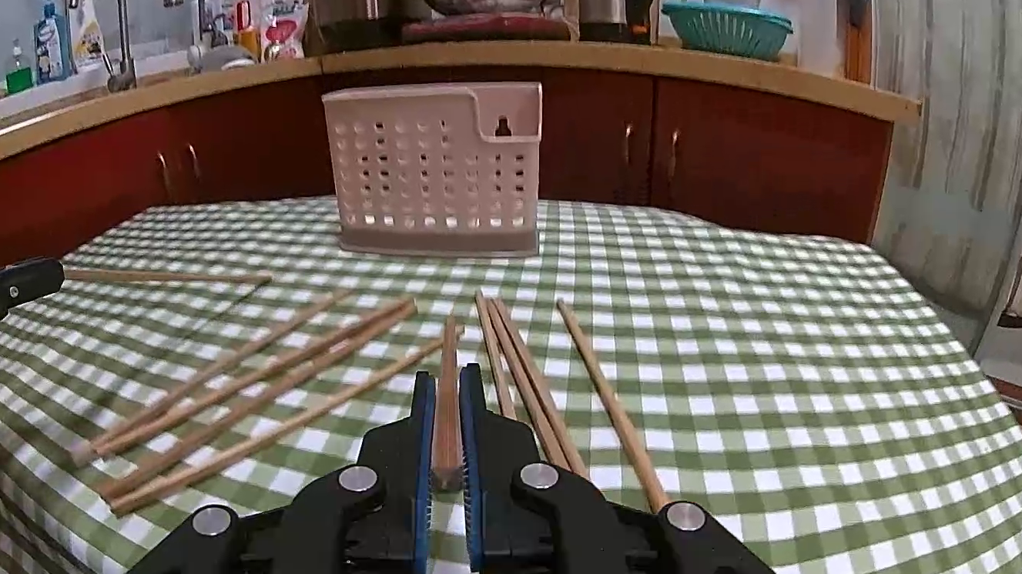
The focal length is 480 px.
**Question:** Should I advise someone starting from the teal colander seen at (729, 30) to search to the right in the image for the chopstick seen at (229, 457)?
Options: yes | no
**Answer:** no

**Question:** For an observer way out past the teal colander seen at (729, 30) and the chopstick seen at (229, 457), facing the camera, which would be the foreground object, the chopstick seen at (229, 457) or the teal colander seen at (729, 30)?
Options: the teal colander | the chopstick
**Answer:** the teal colander

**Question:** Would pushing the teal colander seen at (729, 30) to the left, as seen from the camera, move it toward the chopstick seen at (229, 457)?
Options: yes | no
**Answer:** yes

